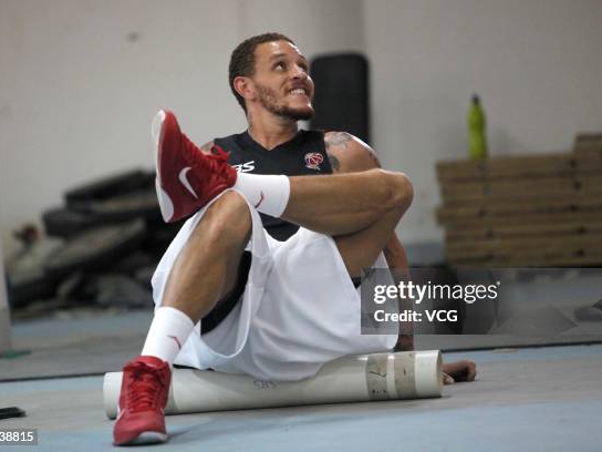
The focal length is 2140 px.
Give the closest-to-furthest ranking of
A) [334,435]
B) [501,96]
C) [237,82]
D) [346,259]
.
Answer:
[334,435]
[346,259]
[237,82]
[501,96]

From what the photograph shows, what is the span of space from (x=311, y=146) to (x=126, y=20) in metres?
12.7

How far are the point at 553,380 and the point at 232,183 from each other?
4.90 ft

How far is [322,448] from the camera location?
16.5ft

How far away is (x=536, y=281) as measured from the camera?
13477 mm

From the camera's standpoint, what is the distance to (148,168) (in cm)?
1998

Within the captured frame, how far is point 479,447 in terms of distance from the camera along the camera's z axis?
475cm

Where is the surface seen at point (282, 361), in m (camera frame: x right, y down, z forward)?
(-0.05, 0.40, 6.27)

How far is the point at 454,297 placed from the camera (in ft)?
20.4

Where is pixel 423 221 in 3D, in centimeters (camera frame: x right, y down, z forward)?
(109, -4, 1903)

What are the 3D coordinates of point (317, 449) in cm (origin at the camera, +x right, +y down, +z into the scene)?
(4, 52, 500)

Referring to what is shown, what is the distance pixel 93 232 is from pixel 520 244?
3645mm

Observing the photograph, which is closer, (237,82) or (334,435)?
(334,435)

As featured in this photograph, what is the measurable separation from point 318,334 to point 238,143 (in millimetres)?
1346

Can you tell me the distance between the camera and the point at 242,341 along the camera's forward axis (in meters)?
5.97

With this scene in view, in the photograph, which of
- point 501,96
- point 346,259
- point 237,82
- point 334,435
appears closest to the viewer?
point 334,435

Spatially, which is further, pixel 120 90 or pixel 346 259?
pixel 120 90

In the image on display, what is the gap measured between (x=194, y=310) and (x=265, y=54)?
1992mm

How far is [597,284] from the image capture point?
352 inches

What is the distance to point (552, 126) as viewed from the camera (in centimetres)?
1874

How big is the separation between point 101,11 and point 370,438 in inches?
588

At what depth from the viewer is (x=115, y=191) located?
755 inches
